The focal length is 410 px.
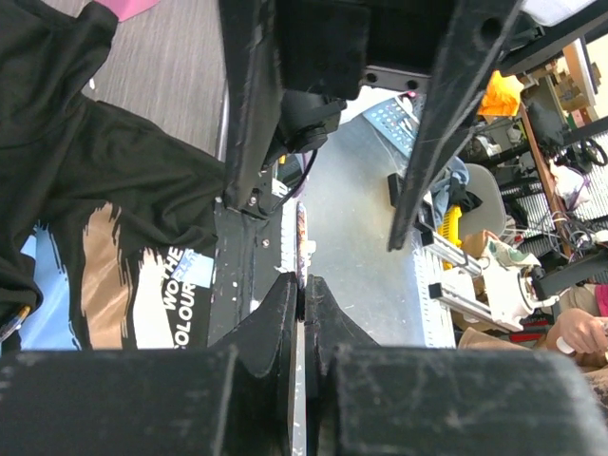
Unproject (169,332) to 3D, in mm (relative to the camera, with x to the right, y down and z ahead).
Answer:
(-125, 97, 382)

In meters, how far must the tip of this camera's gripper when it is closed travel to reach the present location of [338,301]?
0.452

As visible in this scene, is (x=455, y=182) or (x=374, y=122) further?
(x=455, y=182)

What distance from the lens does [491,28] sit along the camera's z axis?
0.136 m

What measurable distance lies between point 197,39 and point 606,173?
4.075m

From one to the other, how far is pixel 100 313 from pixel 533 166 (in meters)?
3.491

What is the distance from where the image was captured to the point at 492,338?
3.296 feet

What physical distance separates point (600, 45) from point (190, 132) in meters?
4.513

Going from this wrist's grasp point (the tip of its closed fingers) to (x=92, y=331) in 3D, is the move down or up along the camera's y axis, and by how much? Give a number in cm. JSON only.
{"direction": "down", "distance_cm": 6.5}

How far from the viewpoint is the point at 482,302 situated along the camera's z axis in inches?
38.95

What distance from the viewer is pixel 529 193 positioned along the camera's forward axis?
3358 millimetres

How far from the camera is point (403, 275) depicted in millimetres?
753

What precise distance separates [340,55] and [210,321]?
1.026 ft

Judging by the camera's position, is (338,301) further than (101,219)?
Yes

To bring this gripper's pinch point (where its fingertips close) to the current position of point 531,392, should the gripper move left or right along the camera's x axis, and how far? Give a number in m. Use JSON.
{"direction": "right", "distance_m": 0.021}

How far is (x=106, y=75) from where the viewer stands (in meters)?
0.424

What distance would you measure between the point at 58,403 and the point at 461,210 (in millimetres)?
1612

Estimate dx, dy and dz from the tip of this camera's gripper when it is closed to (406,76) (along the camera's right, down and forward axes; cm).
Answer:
(5.1, -9.0, 4.2)

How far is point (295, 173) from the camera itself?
607 millimetres

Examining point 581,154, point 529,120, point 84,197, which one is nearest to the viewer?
point 84,197

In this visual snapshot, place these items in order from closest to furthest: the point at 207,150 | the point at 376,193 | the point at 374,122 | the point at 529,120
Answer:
the point at 207,150 < the point at 376,193 < the point at 374,122 < the point at 529,120

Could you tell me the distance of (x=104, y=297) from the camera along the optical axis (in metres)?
0.342

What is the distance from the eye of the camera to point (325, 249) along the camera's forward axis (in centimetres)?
60.4

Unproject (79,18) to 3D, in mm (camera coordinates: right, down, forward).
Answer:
(-208, -194, 378)

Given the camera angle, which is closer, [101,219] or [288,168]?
[101,219]

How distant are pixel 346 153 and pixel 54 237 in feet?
1.725

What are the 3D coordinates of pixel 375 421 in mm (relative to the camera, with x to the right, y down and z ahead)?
(6, 16, 34)
